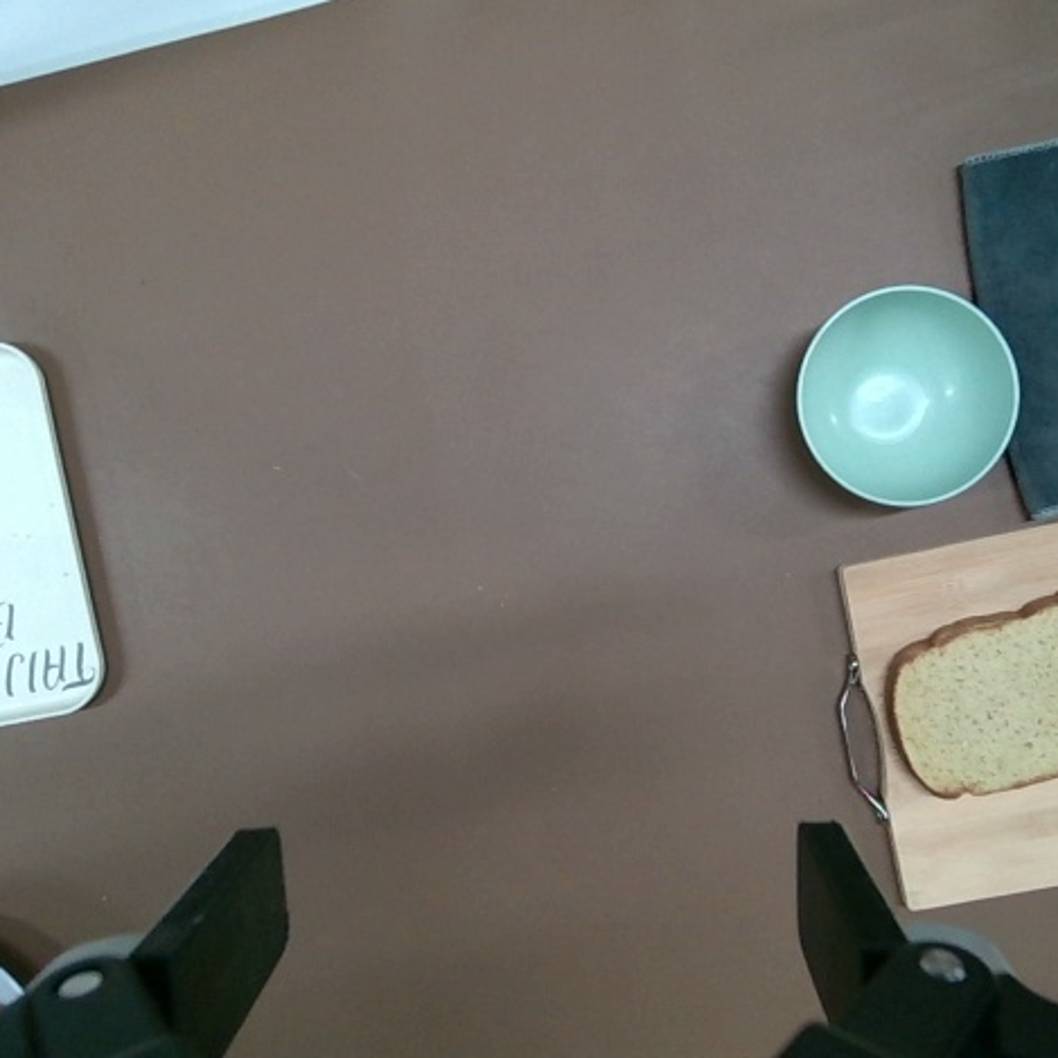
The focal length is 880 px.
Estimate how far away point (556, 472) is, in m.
0.592
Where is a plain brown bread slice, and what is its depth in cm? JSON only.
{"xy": [1004, 702], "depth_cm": 55.5}
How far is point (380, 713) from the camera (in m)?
0.606
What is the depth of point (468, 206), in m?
0.588
